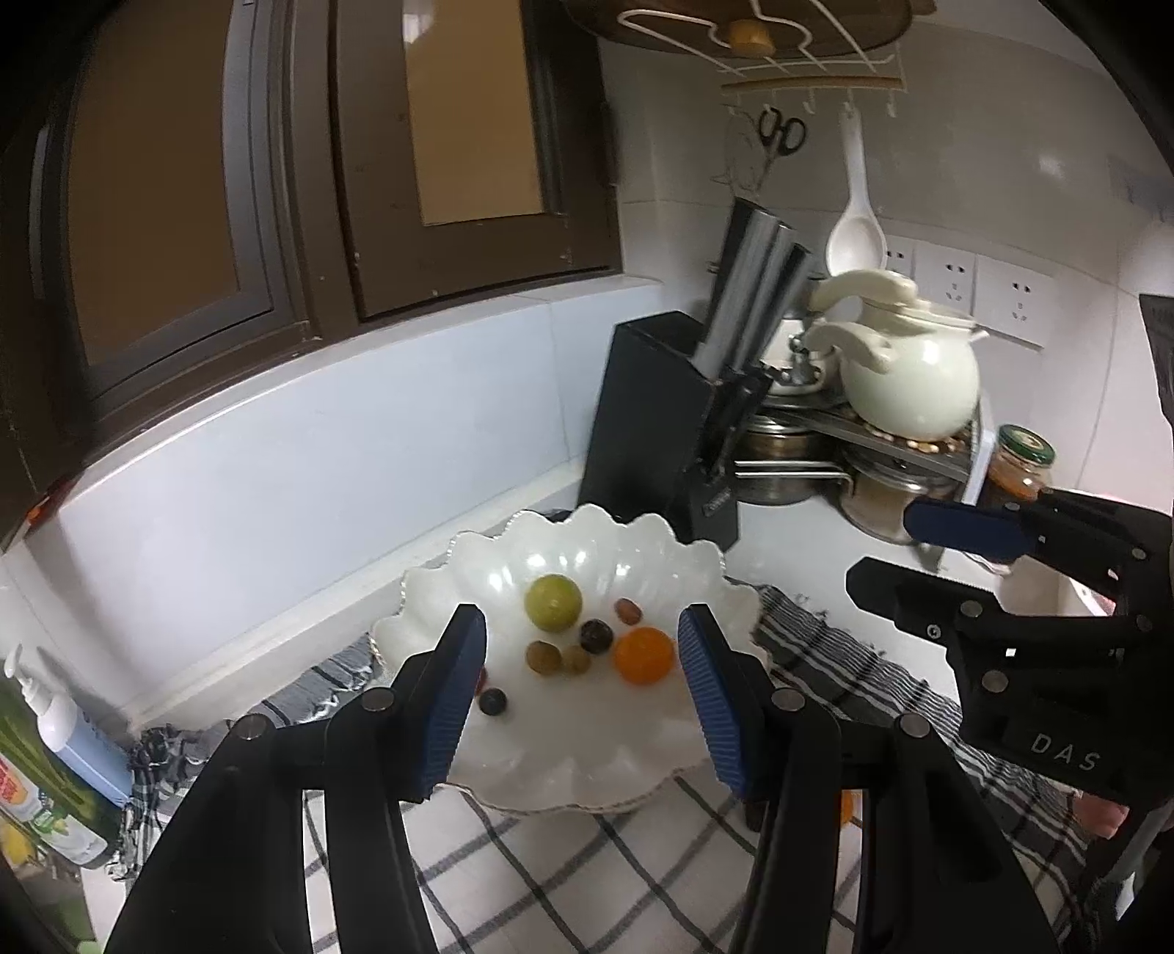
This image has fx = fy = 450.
Let's figure out how wide the green fruit at (552, 597) is. Roughly is fine. Don't use digits. Answer: Forty-six millimetres.
hey which is further back, the black knife block at (654, 452) or the white scalloped bowl at (588, 743) Answer: The black knife block.
